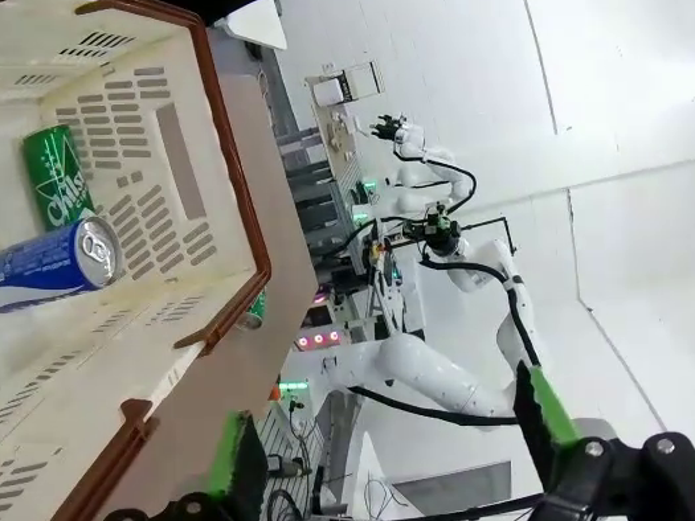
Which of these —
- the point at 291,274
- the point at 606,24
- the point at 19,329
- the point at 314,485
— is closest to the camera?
the point at 19,329

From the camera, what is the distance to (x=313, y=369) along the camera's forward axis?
1186mm

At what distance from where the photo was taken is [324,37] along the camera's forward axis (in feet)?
13.332

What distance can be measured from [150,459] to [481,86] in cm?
418.6

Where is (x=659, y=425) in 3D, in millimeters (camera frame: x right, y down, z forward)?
(2274, 1206, 2834)

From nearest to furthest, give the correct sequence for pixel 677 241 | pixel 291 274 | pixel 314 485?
pixel 291 274 < pixel 314 485 < pixel 677 241

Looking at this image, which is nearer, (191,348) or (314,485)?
(191,348)

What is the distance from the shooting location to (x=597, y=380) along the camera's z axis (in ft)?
11.578

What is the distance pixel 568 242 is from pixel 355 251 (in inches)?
102.97

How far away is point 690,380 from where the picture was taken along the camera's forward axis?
3.037m

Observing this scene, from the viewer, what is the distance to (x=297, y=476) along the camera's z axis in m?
1.154

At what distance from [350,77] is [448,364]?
7.583ft

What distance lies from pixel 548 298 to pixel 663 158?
1861 mm

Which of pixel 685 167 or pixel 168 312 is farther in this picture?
pixel 685 167

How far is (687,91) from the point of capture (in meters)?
3.518

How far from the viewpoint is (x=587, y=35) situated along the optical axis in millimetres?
3600

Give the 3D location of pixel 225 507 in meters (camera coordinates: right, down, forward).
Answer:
(-0.027, 0.054, 0.093)

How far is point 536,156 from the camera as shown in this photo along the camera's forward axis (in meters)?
4.136

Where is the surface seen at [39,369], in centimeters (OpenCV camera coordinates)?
(-25.4, 9.0, 33.2)

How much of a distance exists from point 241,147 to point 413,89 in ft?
11.479

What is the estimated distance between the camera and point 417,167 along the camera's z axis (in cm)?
333.5

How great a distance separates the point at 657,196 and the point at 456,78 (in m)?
2.300
